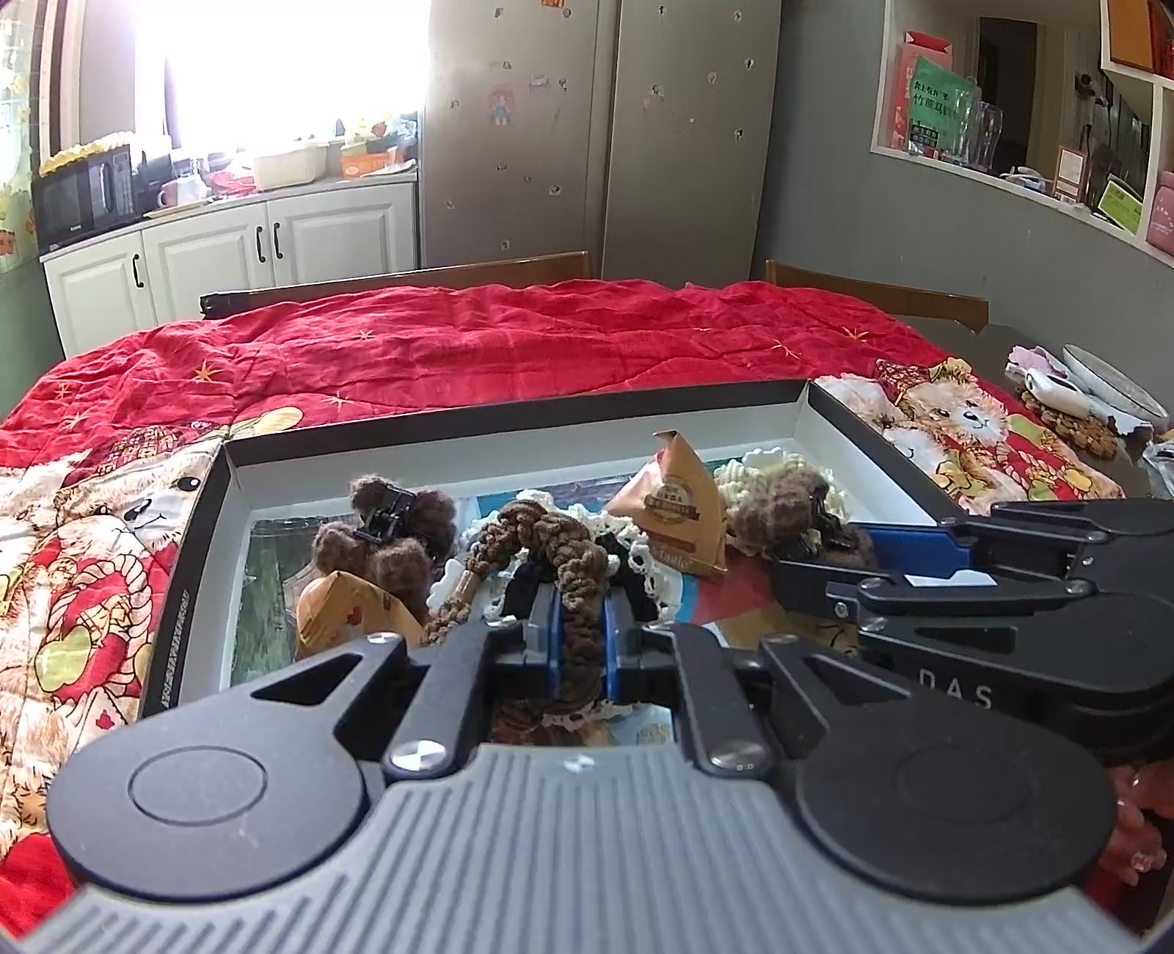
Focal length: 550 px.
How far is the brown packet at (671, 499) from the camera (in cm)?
21.6
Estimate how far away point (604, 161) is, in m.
1.178
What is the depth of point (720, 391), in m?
0.287
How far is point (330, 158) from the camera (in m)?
1.423
